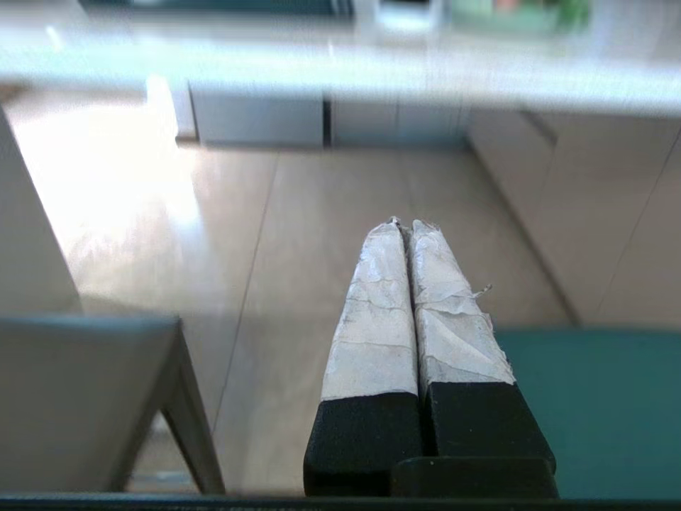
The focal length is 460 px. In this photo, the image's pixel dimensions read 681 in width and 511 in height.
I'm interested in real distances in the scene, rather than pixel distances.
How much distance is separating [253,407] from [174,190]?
1156 millimetres

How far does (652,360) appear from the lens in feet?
1.509

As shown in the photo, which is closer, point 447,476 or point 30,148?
point 447,476

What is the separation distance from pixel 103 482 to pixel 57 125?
8.336ft

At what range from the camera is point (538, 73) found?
474 mm

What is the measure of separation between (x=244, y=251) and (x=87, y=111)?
160.0 centimetres

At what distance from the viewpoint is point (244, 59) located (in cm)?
46.8

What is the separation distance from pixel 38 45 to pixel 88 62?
0.149 ft

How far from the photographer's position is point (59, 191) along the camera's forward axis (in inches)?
75.29

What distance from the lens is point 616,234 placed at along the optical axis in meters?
1.097

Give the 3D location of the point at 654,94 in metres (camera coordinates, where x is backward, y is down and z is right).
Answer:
(-0.482, -0.176, 0.343)

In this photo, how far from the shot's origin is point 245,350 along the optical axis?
1287 millimetres

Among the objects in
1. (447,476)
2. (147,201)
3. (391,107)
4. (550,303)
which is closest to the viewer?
(447,476)

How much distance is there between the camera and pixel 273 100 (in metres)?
2.239

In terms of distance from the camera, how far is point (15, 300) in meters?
1.148

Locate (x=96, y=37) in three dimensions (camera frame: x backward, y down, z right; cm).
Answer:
(-46.0, -21.4, -23.8)

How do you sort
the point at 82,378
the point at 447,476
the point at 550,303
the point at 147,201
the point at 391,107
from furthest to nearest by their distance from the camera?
the point at 391,107
the point at 147,201
the point at 550,303
the point at 82,378
the point at 447,476

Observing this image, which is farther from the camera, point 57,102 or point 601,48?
point 57,102

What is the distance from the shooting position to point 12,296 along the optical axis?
1.137m

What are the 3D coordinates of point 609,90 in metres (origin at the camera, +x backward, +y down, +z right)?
(-0.481, -0.179, 0.292)

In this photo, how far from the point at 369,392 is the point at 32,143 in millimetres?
2663

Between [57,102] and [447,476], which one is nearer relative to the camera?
[447,476]

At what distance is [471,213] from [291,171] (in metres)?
0.844
